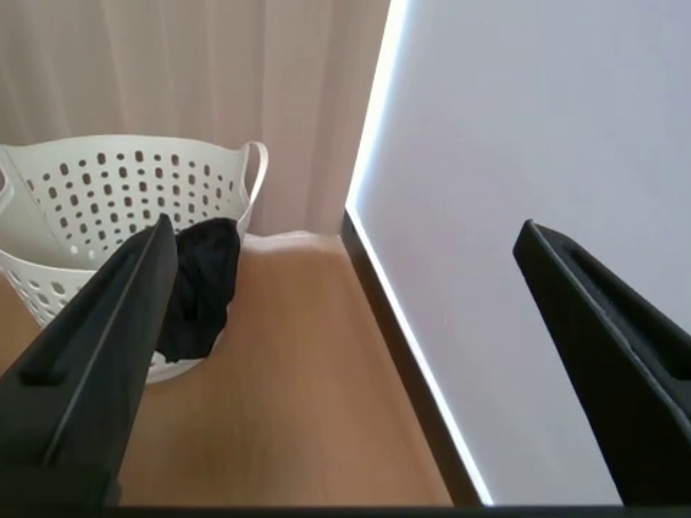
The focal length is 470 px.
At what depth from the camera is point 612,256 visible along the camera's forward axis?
0.454 meters

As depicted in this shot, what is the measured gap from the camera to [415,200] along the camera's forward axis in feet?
2.702

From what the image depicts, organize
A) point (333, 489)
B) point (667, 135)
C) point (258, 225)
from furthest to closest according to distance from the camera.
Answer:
point (258, 225) → point (333, 489) → point (667, 135)

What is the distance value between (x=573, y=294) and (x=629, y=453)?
3.8 centimetres

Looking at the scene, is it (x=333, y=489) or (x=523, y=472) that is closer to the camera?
(x=523, y=472)

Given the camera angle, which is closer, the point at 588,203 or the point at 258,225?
the point at 588,203

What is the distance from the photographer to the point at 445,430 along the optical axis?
0.770 metres

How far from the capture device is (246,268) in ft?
3.538

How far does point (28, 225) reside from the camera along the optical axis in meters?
0.744

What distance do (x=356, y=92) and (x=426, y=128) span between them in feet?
0.745

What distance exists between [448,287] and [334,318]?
1.093 ft

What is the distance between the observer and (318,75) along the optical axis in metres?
0.882

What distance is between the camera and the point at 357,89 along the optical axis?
0.920 metres

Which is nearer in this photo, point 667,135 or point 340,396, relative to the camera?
point 667,135

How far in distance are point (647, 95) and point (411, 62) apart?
46.1 cm

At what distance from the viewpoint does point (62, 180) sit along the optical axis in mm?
797

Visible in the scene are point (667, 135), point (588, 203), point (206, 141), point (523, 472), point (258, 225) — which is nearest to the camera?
point (667, 135)

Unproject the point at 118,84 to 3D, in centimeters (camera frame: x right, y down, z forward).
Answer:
(-39.6, -30.6, 78.7)

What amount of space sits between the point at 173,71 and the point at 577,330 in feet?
2.774

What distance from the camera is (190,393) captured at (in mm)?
820

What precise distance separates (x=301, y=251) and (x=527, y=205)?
2.231ft

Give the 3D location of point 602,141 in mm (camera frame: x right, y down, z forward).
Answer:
(239, -110, 452)

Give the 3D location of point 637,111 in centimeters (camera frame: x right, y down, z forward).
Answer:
(24.9, -12.7, 41.6)
